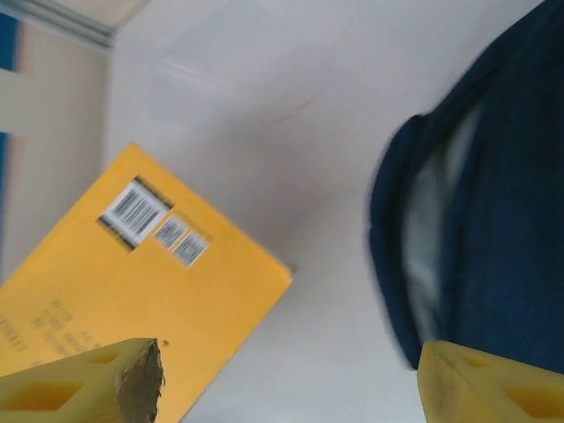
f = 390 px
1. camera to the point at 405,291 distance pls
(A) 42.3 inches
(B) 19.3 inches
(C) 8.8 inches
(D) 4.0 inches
(C) 8.8 inches
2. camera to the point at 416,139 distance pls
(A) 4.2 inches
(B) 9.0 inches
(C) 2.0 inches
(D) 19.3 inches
(B) 9.0 inches
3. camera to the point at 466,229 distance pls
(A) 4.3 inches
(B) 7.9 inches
(B) 7.9 inches
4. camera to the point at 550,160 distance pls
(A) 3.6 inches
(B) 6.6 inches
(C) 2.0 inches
(B) 6.6 inches
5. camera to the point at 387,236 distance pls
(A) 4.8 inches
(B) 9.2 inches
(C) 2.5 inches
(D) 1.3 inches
(B) 9.2 inches
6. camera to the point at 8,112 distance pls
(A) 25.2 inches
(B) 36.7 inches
(A) 25.2 inches
